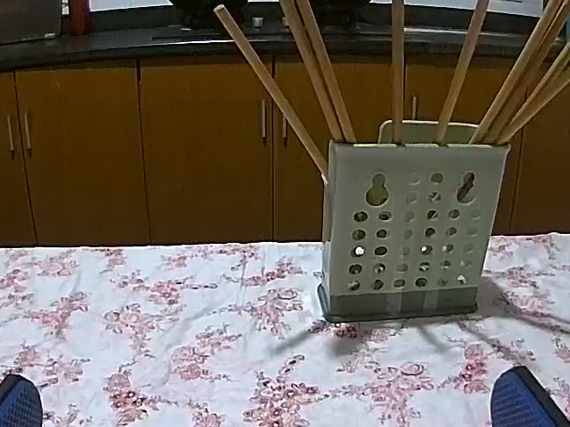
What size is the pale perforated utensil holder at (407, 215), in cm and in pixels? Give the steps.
True size ≈ 15.6 cm
Opposite edges: (408, 316), (419, 122)
Apparent size = √((419 - 408)² + (316 - 122)²) = 194 px
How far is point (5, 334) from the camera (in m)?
0.392
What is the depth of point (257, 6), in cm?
190.9
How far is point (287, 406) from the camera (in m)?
0.330
